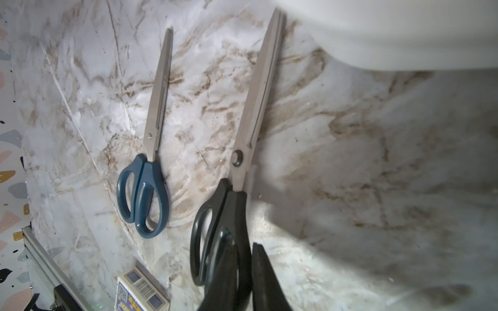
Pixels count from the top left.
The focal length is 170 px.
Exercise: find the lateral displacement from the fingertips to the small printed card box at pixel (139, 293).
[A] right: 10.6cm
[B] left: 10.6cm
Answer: [B]
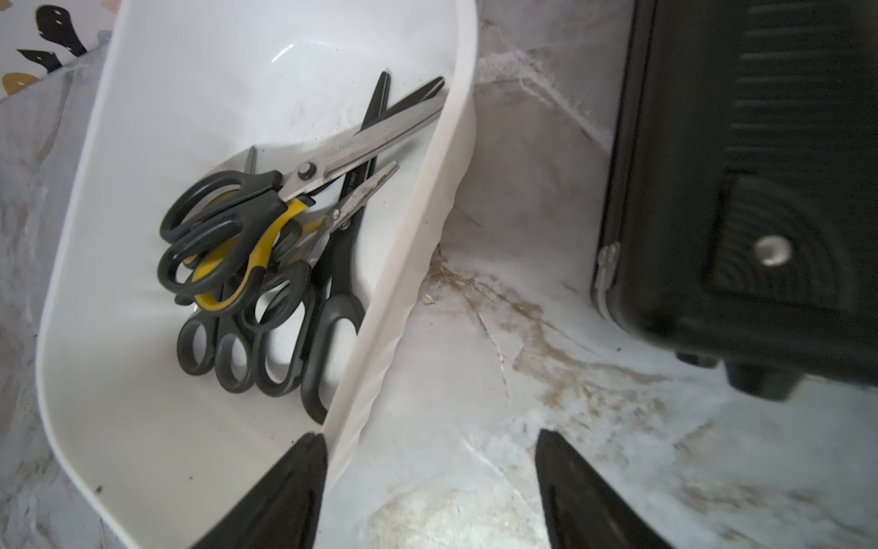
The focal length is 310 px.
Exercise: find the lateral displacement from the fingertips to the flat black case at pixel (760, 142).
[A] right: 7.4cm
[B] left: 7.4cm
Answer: [A]
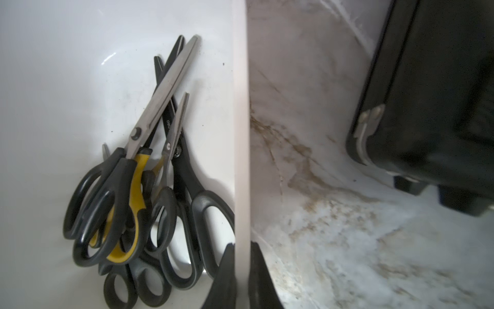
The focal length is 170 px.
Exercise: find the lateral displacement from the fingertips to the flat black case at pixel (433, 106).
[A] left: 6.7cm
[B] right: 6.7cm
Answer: [B]
